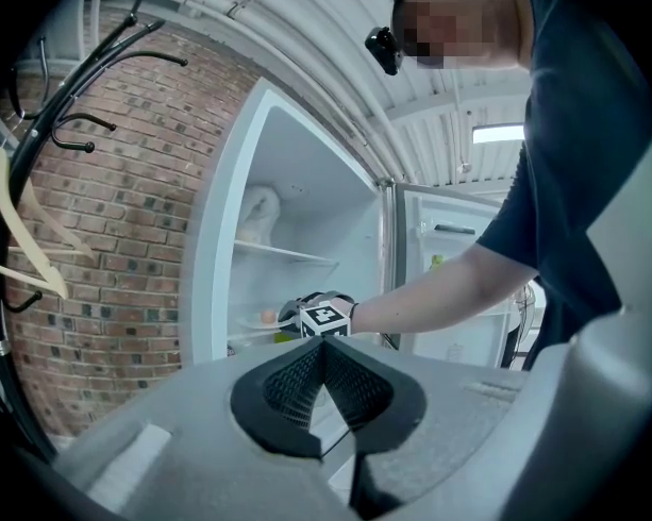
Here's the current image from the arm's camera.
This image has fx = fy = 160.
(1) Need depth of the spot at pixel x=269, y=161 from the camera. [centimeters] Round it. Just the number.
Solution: 34
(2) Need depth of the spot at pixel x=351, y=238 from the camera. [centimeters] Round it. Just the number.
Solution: 57
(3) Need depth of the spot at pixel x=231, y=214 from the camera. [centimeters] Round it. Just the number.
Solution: 17
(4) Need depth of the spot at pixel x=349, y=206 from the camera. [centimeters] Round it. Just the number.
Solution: 58
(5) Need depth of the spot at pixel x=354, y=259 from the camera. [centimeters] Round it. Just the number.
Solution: 55
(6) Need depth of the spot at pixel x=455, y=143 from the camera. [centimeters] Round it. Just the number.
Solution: 155
